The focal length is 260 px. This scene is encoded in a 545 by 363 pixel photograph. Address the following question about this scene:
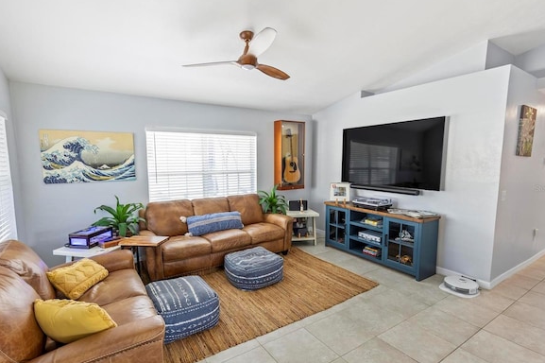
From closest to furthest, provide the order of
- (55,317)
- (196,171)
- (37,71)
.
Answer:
(55,317) < (37,71) < (196,171)

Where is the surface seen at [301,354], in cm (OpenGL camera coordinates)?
(22, -132, -196)

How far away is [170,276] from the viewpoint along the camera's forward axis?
10.1ft

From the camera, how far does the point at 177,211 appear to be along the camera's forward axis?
373 centimetres

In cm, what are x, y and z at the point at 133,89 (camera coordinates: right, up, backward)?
(-180, 119, -337)

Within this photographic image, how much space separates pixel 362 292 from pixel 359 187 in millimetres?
1810

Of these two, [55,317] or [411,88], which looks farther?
[411,88]

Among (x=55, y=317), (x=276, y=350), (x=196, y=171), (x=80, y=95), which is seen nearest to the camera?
(x=55, y=317)

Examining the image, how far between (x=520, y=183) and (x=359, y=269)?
2.22m

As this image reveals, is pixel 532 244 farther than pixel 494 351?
Yes

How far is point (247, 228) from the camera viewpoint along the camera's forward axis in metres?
3.89

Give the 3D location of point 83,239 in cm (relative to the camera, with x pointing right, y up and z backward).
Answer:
(-199, -61, -268)

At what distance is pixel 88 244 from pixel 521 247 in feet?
17.3

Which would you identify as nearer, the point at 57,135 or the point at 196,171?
the point at 57,135

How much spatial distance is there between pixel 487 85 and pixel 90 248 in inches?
183

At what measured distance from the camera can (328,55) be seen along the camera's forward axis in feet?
10.1

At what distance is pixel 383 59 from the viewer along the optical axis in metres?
3.29

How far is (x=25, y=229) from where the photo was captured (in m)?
2.93

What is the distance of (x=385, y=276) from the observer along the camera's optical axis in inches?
130

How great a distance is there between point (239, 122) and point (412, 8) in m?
2.85

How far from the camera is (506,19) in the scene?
2728mm

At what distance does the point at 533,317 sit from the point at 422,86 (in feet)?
9.08

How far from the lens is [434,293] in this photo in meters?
2.89
